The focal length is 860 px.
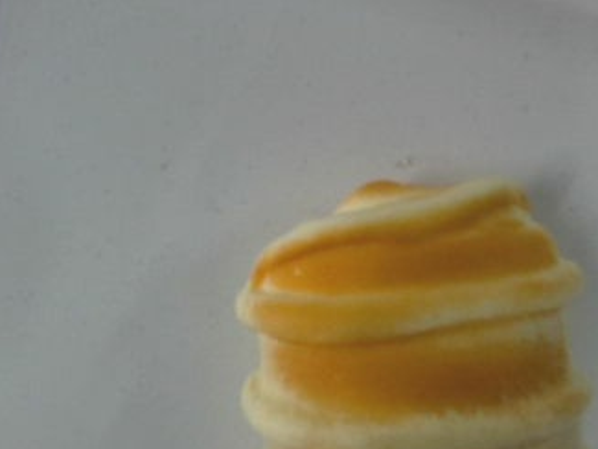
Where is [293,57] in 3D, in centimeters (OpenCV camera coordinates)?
(-0.1, -3.5, 18.0)

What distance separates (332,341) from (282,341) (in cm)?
1.0

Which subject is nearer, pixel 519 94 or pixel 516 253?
pixel 516 253

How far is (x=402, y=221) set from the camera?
0.501ft

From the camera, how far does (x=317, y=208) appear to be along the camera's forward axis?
18.4 cm

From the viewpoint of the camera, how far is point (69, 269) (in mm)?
192

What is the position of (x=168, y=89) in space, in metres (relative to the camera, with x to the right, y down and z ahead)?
(-0.028, -0.029, 0.183)

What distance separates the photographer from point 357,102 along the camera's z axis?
0.18m

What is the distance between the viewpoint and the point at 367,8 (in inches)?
6.94

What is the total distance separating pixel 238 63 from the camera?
181mm

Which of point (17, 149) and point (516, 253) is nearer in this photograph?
point (516, 253)

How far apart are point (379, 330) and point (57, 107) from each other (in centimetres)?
8.8

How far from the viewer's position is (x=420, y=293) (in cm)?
15.0

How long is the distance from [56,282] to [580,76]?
0.12m

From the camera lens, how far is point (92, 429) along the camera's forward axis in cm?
19.7

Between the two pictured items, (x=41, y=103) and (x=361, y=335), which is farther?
(x=41, y=103)

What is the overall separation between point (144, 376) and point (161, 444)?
0.02 m

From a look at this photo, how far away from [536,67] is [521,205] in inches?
1.22

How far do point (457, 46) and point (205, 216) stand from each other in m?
0.06

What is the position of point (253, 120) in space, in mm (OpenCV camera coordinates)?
(-10, -22, 182)

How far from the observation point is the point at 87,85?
0.18 metres
